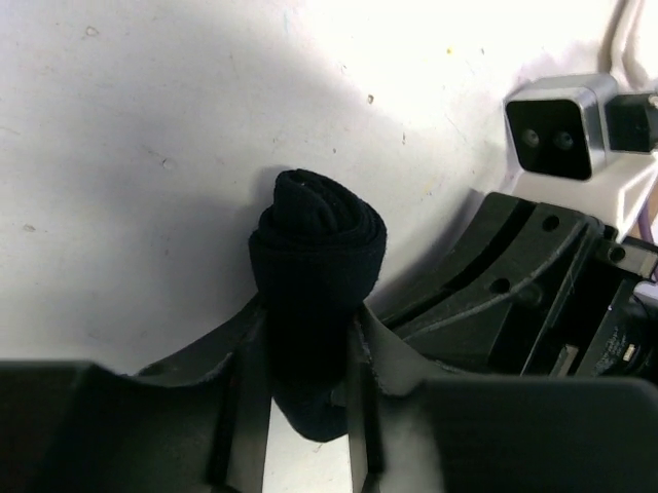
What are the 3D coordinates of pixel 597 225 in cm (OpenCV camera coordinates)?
(11.0, -1.0, 16.2)

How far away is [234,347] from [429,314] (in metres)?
0.098

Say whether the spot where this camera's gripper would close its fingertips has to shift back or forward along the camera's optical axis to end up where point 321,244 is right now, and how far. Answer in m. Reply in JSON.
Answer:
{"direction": "back", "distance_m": 0.038}

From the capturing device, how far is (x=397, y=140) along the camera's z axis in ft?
0.527

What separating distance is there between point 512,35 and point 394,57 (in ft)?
0.240

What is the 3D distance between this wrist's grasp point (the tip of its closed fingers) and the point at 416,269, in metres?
0.077

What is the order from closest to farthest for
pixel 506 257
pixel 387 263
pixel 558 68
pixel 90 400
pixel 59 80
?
pixel 90 400
pixel 59 80
pixel 506 257
pixel 387 263
pixel 558 68

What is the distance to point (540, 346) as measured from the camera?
0.167m

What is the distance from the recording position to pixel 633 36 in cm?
22.2

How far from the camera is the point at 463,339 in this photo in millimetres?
171

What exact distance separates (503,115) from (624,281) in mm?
94

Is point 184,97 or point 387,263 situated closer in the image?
point 184,97

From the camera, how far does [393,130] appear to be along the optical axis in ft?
0.516

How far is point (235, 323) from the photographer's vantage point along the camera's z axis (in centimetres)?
10.5

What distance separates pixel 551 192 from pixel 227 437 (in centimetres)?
18.9

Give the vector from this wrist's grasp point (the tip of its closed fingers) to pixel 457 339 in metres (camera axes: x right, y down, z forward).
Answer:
(0.060, 0.020, 0.020)

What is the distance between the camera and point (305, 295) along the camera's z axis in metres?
0.113

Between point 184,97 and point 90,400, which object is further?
point 184,97

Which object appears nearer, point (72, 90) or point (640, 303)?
point (72, 90)

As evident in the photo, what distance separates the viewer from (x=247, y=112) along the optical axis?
0.388ft

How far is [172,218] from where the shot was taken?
11.8cm

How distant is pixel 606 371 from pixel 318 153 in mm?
166

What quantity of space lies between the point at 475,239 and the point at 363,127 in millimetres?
78

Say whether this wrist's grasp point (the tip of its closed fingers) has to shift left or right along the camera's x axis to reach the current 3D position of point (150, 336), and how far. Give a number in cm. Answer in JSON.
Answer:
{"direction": "left", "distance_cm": 5.1}

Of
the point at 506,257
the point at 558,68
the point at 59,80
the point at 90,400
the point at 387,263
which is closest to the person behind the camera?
the point at 90,400

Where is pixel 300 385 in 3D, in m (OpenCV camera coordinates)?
(-0.009, 0.044, 0.129)

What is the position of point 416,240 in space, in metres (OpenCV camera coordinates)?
(0.044, -0.004, 0.196)
